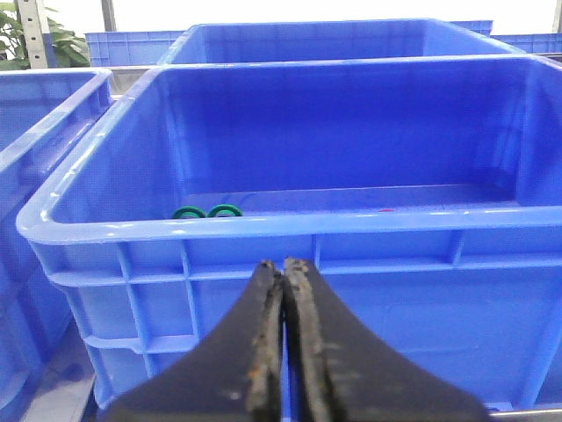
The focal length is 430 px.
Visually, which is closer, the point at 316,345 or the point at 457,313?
the point at 316,345

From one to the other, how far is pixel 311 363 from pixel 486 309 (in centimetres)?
20.0

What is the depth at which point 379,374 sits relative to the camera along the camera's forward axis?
63 mm

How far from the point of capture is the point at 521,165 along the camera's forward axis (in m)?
0.503

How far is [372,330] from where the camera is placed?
239mm

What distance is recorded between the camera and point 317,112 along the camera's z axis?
49.2 cm

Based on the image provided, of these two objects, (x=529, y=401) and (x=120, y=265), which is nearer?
(x=120, y=265)

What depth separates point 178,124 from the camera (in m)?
0.487

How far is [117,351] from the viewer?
0.241 meters

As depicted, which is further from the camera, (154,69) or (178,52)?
(178,52)

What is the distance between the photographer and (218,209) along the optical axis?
44.9 centimetres

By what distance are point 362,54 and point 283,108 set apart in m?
0.353

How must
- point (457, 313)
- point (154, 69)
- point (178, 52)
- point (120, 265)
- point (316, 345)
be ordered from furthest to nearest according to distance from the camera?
point (178, 52) → point (154, 69) → point (457, 313) → point (120, 265) → point (316, 345)

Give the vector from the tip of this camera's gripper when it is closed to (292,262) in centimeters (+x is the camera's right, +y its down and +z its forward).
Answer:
(0.3, -1.4, 0.3)

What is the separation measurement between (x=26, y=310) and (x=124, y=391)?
8.7 centimetres

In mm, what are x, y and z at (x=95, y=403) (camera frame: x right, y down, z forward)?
(-119, 134, 280)

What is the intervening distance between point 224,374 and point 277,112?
0.442 metres

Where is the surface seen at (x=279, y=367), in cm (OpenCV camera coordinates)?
(0.0, 3.4, 8.5)

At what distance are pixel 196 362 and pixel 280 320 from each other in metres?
0.035

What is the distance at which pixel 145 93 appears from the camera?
0.398 meters

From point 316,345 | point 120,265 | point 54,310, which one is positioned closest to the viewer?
point 316,345

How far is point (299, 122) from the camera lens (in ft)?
1.630

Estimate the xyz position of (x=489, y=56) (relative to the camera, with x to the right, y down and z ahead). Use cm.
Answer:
(22.8, -14.9, 47.9)

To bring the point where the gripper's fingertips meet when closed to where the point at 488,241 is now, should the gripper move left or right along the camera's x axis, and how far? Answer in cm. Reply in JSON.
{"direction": "right", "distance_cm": 10.0}

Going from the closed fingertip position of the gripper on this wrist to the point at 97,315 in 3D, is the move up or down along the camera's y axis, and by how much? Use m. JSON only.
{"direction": "down", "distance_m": 0.030}

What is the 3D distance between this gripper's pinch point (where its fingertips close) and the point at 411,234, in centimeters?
11.0

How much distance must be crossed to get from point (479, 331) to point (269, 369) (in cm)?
21.6
